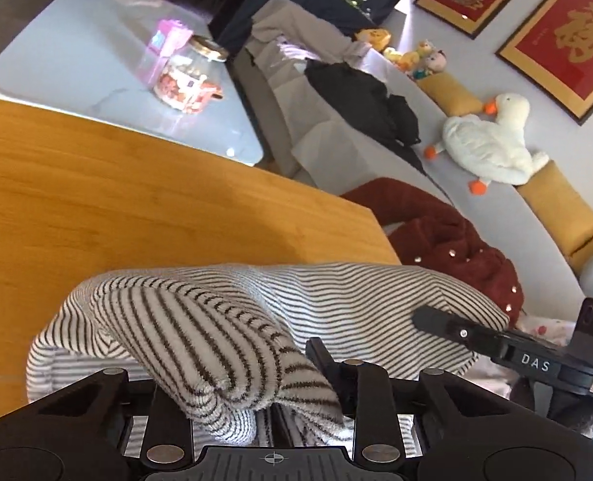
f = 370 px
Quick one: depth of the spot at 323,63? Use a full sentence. From the lens, the spot at 323,63 is about 1.6 m away.
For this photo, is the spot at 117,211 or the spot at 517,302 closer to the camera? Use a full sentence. Between the spot at 117,211 and the spot at 517,302, the one closer to the camera is the spot at 117,211.
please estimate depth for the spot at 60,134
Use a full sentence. From the look of it, the spot at 60,134 is 0.3 m from the camera.
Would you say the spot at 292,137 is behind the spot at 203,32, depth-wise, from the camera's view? Yes.
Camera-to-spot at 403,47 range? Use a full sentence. The camera's distance to the spot at 403,47 comes out to 2.3 m.
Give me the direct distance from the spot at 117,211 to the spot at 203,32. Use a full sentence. The real-world distance between the spot at 117,211 and the spot at 203,32 is approximately 1.3 m.
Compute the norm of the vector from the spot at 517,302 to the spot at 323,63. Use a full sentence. Taking depth into account, the spot at 517,302 and the spot at 323,63 are 1.3 m apart.
